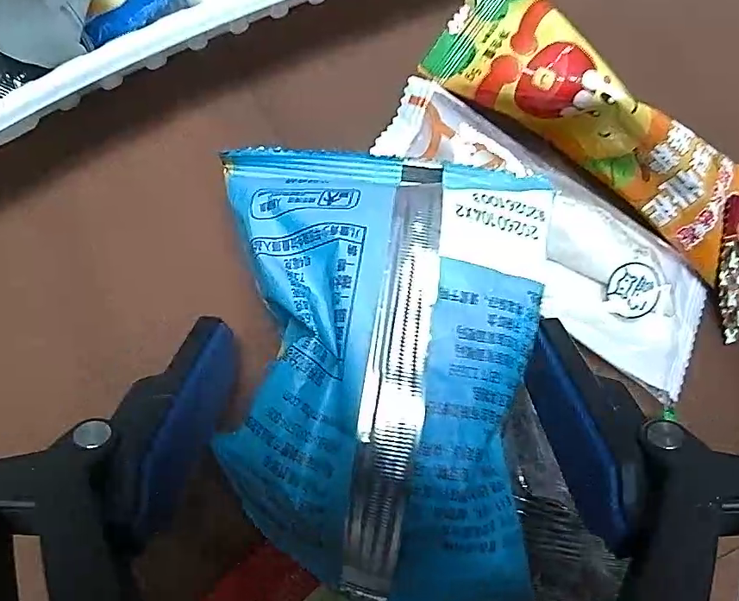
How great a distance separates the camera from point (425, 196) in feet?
0.308

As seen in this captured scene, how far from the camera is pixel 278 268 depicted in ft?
0.309

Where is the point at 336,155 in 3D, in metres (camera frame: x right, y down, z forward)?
(-0.006, -0.028, 0.100)

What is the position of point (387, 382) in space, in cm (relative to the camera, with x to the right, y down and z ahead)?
(0.3, 1.3, 8.5)

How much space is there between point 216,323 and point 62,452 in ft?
0.144

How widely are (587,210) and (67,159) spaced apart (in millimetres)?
143

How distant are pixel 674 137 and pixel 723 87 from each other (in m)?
0.087

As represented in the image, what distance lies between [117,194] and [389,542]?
0.109 metres

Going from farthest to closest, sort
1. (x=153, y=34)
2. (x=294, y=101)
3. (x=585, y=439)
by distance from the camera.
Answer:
(x=294, y=101) → (x=153, y=34) → (x=585, y=439)

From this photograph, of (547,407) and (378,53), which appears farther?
(378,53)

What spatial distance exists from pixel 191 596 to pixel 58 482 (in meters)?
0.059

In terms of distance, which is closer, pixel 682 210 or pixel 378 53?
pixel 682 210

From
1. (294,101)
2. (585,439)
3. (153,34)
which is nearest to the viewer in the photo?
(585,439)

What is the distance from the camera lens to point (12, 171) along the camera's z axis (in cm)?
12.8

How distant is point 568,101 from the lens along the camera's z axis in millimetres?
115

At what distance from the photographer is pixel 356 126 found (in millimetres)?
141

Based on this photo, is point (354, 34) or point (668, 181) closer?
point (668, 181)

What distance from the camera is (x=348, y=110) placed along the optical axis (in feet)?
0.466

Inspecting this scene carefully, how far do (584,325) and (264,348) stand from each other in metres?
0.079

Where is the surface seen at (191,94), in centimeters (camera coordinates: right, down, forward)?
(-5.2, -5.7, 13.9)

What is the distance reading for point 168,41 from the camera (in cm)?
11.0

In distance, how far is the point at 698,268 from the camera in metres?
0.130

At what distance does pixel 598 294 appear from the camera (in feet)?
0.418
